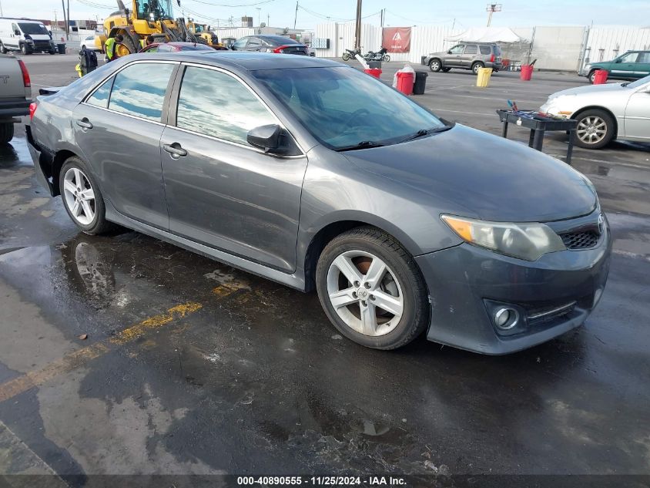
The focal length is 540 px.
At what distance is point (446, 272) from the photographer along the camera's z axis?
278 cm

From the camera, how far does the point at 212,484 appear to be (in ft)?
7.42

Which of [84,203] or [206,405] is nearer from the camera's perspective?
[206,405]

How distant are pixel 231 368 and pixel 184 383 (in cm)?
27

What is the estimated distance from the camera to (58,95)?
490cm

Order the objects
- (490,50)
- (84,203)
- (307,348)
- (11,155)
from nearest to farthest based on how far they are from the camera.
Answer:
(307,348) → (84,203) → (11,155) → (490,50)

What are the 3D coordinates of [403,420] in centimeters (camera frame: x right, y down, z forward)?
(39, 88, 266)

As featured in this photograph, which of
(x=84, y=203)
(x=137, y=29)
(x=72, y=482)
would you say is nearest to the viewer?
(x=72, y=482)

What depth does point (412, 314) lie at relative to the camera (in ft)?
9.71

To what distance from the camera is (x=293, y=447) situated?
8.10ft

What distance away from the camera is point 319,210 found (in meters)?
3.15

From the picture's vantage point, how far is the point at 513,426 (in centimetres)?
263

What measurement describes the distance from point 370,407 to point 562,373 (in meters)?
1.16

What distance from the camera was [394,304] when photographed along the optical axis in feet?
9.98

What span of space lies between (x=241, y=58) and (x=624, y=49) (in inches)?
1738

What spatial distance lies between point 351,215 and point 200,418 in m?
1.33

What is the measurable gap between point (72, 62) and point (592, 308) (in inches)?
1383

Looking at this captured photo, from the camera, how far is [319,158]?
3.19 m

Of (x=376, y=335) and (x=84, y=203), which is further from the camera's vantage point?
(x=84, y=203)

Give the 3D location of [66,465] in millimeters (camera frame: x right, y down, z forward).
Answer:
(-1131, 968, 2348)

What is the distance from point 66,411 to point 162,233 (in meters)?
1.75

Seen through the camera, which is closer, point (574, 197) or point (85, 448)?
point (85, 448)

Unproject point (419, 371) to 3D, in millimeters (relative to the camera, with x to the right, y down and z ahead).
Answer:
(538, 724, 3054)
